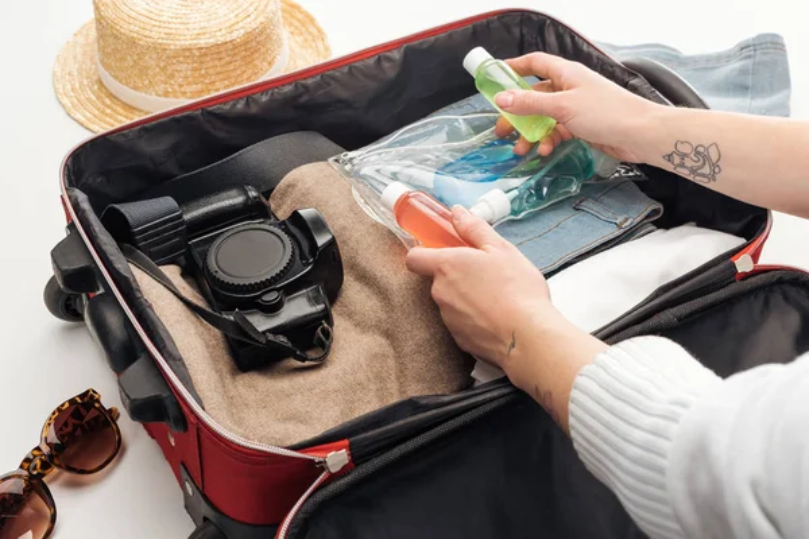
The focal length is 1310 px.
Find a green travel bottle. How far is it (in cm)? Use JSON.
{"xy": [504, 81], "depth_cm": 110.7}
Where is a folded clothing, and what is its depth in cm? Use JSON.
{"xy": [362, 346], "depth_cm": 99.2}
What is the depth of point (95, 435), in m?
1.043
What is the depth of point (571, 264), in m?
1.061
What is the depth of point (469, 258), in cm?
95.9
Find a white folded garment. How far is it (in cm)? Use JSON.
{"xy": [626, 278], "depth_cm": 103.3}
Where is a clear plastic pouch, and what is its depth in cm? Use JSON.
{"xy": [473, 167], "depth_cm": 112.1}
